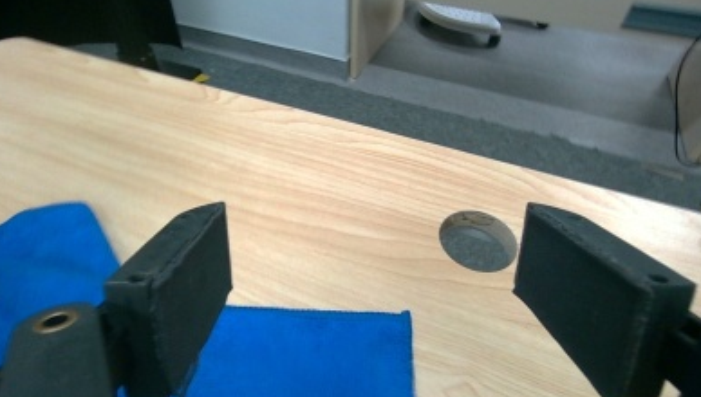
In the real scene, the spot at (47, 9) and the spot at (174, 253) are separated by 175.2 cm, point to point.
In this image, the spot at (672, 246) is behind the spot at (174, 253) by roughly 18.6 cm.
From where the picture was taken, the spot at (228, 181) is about 28.8 cm away.
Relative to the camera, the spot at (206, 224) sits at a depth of 8.4 cm.
